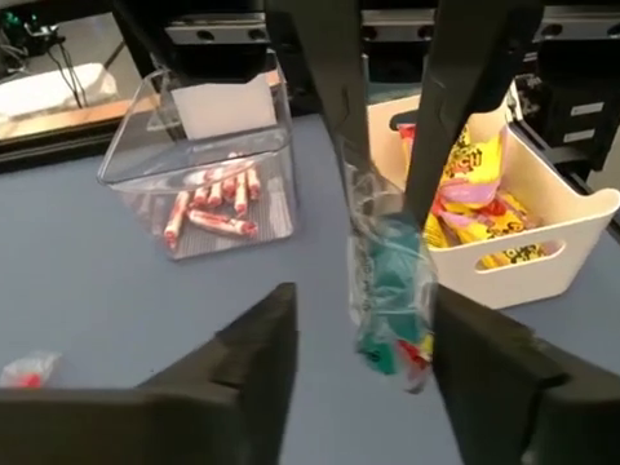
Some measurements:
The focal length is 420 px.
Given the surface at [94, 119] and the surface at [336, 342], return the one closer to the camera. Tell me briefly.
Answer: Looks like the surface at [336, 342].
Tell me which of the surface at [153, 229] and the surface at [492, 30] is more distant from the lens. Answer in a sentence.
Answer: The surface at [153, 229] is more distant.
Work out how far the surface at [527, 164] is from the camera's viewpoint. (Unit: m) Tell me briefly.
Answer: Around 0.332 meters.
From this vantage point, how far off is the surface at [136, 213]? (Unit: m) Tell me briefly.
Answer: 0.335 meters from the camera.
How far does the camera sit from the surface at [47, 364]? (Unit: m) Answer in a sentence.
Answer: Its depth is about 0.325 meters.
